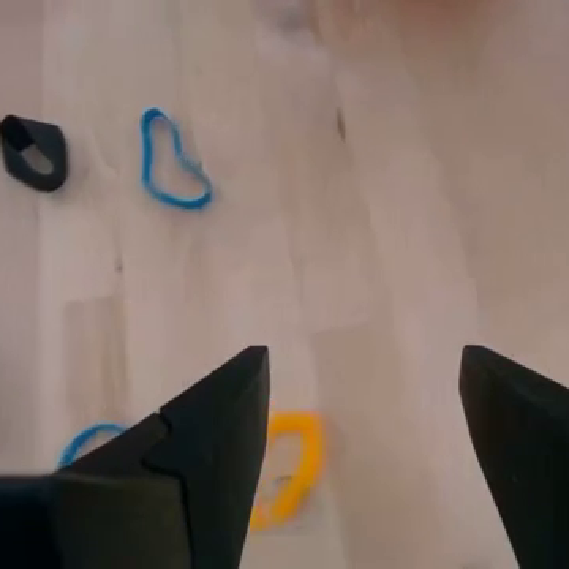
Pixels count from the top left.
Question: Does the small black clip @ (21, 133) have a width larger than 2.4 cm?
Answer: Yep

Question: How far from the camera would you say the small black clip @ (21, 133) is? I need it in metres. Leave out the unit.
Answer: 0.300

